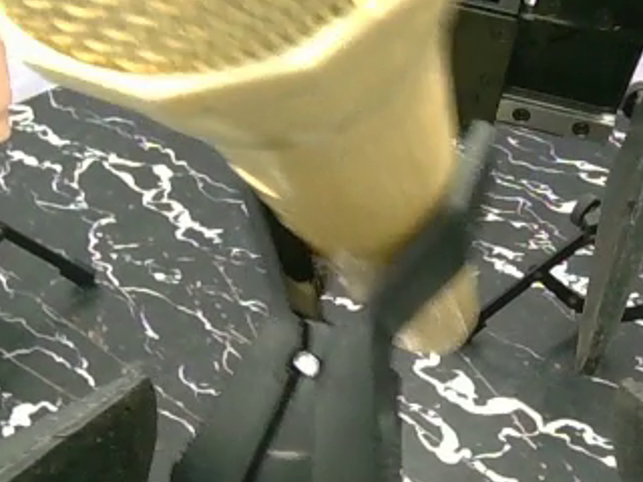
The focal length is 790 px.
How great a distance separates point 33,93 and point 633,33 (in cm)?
65.7

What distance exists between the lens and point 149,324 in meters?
0.523

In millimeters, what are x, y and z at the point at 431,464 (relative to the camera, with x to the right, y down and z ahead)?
(61, 125, 430)

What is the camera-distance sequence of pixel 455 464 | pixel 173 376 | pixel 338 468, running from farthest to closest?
1. pixel 173 376
2. pixel 455 464
3. pixel 338 468

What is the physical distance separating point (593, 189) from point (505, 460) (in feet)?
0.948

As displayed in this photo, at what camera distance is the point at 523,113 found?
249 millimetres

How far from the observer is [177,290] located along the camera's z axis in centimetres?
54.8

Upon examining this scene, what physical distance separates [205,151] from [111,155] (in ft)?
0.254

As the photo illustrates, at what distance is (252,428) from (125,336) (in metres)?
0.399

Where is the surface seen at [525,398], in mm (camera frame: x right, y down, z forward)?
(124, 96, 465)

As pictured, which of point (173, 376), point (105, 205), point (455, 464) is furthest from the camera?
point (105, 205)

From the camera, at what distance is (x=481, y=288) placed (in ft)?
1.785

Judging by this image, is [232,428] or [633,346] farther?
[633,346]

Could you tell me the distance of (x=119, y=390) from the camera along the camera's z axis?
13.7 cm

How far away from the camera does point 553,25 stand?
0.222m

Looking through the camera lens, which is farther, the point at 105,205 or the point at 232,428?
the point at 105,205

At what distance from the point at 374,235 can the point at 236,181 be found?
0.525 metres

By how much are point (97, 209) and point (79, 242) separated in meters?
0.039

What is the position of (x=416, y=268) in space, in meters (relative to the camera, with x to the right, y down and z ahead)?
(0.017, 0.005, 0.139)

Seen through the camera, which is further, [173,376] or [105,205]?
[105,205]

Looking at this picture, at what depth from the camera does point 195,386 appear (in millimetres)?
480

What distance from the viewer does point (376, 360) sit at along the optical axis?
137mm

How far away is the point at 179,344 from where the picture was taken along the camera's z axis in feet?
1.663
